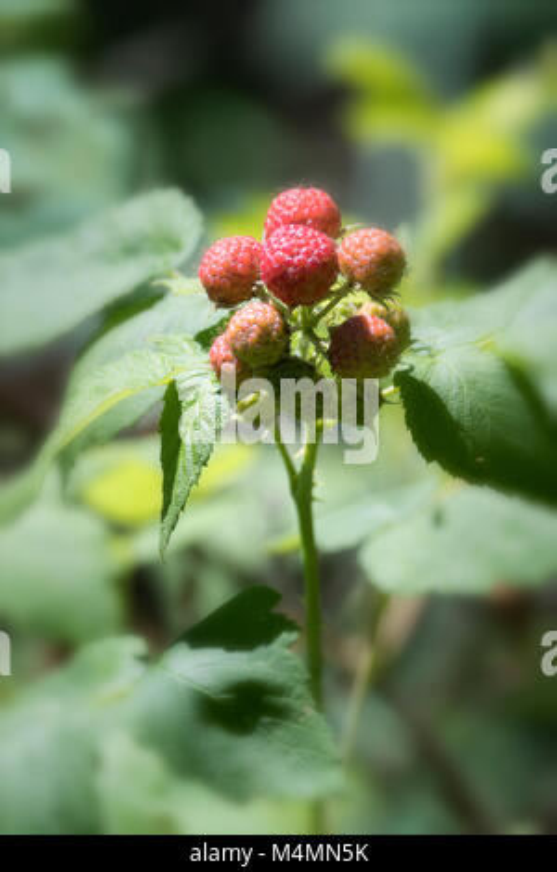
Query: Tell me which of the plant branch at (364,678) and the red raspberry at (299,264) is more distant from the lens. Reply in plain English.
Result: the plant branch
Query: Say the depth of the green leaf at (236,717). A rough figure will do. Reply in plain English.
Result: Maybe 22 cm.
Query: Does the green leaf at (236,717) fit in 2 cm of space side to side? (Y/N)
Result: N
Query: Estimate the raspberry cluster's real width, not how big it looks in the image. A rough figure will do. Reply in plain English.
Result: The raspberry cluster: about 3 cm.
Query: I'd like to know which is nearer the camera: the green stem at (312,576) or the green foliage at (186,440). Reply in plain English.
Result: Closer: the green foliage
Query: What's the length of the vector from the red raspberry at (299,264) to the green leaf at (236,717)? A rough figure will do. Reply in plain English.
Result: I get 7 cm.
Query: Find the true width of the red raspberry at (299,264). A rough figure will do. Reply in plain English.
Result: Around 1 cm, I'd say.
